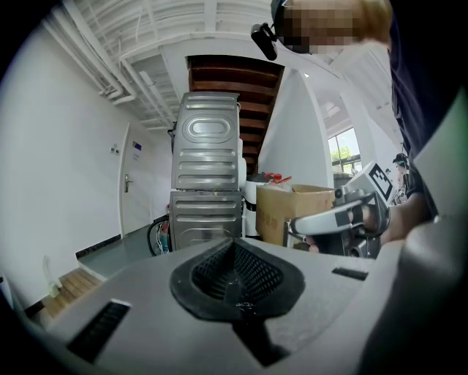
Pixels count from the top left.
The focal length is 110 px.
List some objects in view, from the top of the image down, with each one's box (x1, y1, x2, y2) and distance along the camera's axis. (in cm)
- gray metal appliance: [170, 92, 243, 250]; 73.5 cm
- white door: [119, 124, 154, 235]; 185.6 cm
- white cylindrical tank: [244, 174, 269, 237]; 139.1 cm
- cardboard box: [256, 185, 335, 245]; 70.4 cm

